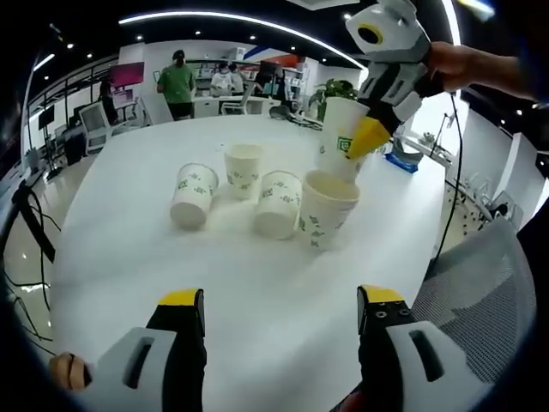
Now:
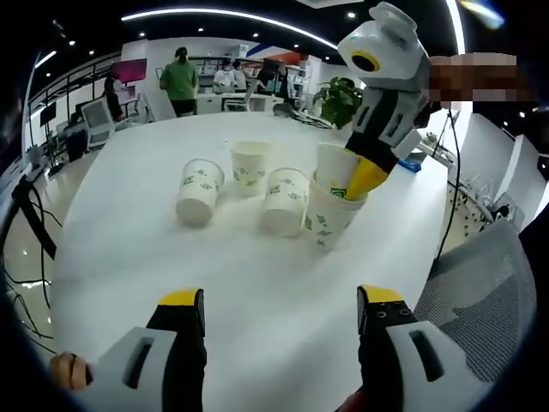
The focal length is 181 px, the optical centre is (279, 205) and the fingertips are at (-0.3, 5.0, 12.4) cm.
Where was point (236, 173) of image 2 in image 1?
[230, 177]
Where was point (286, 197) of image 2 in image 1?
[278, 200]
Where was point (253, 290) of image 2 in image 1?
[247, 291]
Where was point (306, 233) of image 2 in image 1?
[300, 234]
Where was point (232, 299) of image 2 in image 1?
[227, 299]
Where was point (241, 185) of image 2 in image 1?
[235, 189]
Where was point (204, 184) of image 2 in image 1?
[198, 188]
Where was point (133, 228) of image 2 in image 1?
[130, 232]
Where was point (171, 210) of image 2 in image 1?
[166, 214]
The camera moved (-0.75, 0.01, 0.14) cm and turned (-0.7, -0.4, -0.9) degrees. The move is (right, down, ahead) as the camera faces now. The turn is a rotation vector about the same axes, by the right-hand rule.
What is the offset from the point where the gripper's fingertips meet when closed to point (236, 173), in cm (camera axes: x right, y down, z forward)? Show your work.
In image 1: (230, 177)
Lens distortion: small
Corrected for the turn = (230, 177) rotated by (0.7, 0.4, 0.9) degrees = (232, 174)
Disparity in x = 232 - 236 = -4 px, too small to triangulate
Depth by eye ≈ 29.5 cm
Right of the camera ≈ -7.2 cm
Down from the camera ≈ -5.3 cm
From the fingertips = (right, down, depth) - fingertips = (-7.2, -5.3, 29.5) - (-0.3, 5.0, 12.4) = (-6.9, -10.3, 17.1) cm
Between the fingers? no
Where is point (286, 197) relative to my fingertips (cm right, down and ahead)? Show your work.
In image 1: (278, 200)
Lens distortion: small
Corrected for the turn = (278, 200) rotated by (0.7, 0.4, 0.9) degrees = (279, 198)
Disparity in x = 279 - 286 = -7 px, too small to triangulate
Depth by eye ≈ 23.6 cm
Right of the camera = (x - centre x) · depth / focal length = (286 - 279) · 23.6 / 181 = 0.9 cm
Down from the camera = (y - centre y) · depth / focal length = (197 - 205) · 23.6 / 181 = -1.0 cm
From the fingertips = (right, down, depth) - fingertips = (0.9, -1.0, 23.6) - (-0.3, 5.0, 12.4) = (1.2, -6.0, 11.2) cm
Between the fingers? no
